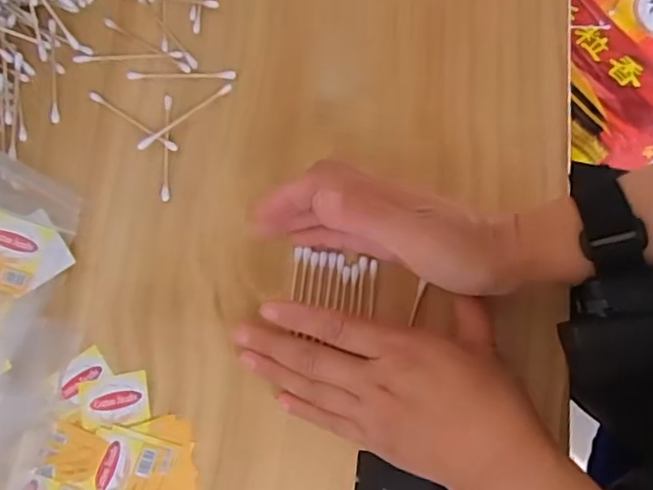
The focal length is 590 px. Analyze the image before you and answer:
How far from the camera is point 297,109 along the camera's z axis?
15.30 inches

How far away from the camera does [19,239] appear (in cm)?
35.7

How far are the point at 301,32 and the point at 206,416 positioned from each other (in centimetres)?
25.5

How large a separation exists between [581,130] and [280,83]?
0.674 meters

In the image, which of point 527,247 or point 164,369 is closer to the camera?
point 527,247

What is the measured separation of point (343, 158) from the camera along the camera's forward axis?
379 millimetres

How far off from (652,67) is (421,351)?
0.894 meters

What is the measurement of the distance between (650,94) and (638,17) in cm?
14.9

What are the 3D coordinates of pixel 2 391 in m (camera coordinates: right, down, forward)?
(-0.181, 0.082, 0.333)

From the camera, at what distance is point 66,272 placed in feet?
1.169

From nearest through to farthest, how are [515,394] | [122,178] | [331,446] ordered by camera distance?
[515,394]
[331,446]
[122,178]

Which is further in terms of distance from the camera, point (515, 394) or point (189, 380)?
point (189, 380)

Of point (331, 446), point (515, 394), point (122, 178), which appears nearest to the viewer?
point (515, 394)

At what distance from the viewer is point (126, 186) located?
1.225ft

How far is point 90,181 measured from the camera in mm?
372

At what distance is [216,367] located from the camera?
349 mm

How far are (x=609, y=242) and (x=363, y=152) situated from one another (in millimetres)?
162

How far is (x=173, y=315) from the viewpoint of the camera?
0.358 metres

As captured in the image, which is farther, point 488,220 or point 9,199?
point 9,199

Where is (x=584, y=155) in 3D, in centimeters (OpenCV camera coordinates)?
(39.7, -13.8, 89.7)

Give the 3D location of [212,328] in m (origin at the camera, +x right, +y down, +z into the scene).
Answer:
(-0.069, 0.050, 0.356)

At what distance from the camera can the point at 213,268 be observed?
365 mm

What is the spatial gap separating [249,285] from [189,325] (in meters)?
0.043
